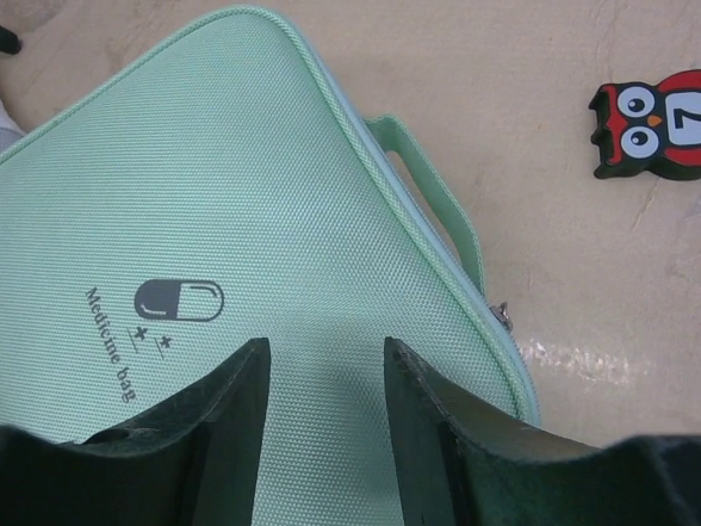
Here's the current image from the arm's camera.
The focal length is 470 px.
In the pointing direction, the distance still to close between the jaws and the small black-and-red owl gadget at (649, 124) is 141 millimeters.
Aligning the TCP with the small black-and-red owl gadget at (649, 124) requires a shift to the right.
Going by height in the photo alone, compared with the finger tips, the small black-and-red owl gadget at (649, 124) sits higher.
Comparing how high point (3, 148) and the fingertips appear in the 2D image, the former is higher.
